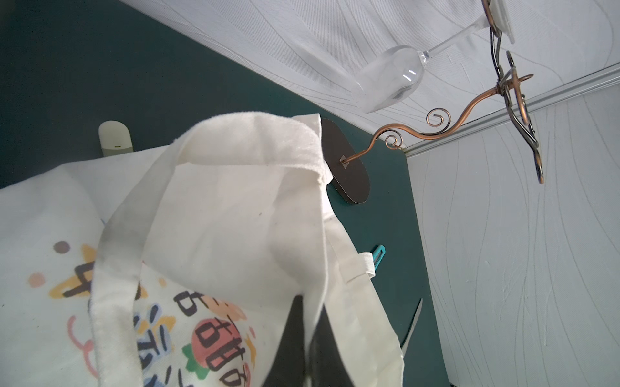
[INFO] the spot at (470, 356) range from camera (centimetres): 64.1
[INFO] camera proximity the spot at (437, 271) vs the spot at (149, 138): spot at (149, 138)
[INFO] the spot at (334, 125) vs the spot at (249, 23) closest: spot at (249, 23)
